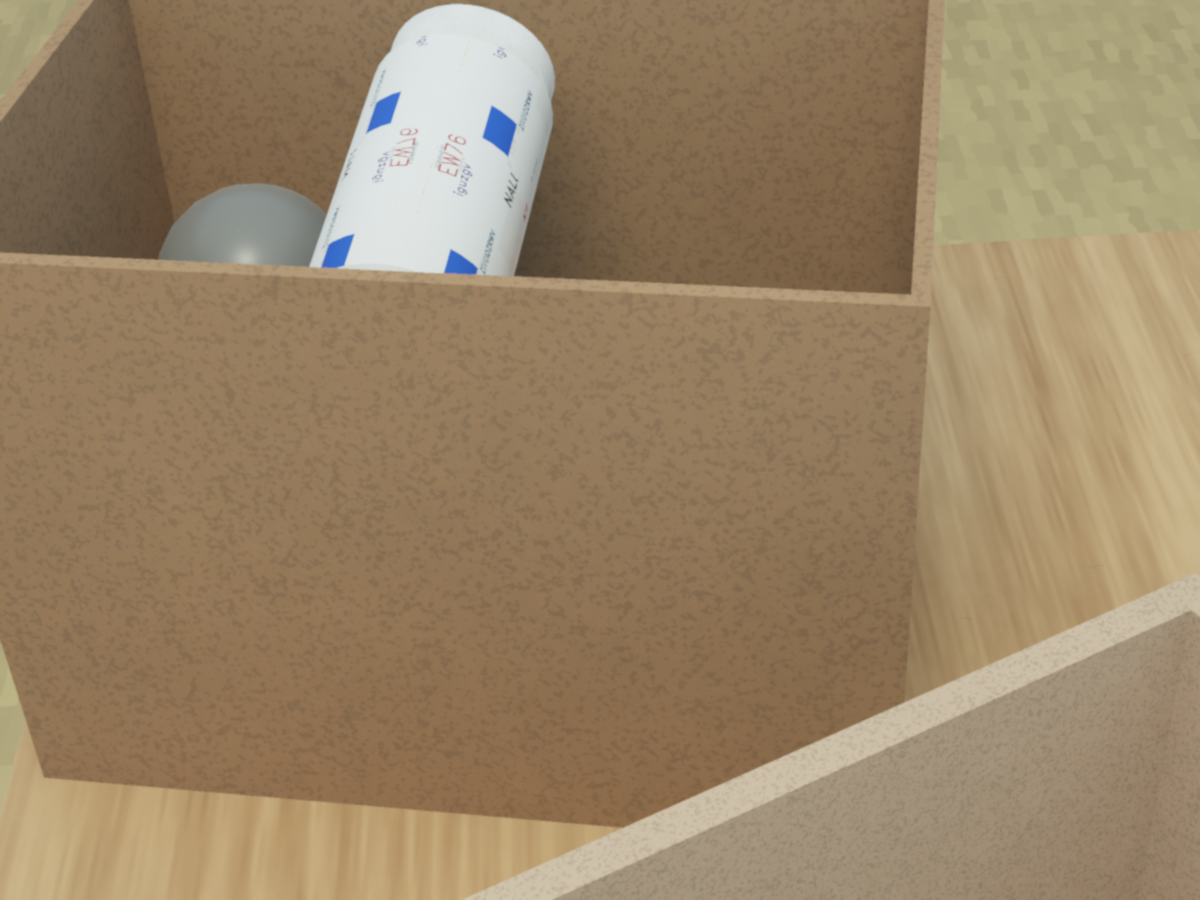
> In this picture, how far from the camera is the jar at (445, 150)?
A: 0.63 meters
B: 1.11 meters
A: 0.63 meters
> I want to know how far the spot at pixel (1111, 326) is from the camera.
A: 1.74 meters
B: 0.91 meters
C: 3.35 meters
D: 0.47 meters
B: 0.91 meters
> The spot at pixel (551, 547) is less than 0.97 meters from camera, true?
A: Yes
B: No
A: Yes
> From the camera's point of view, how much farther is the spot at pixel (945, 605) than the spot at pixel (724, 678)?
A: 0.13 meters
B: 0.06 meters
A: 0.13 meters
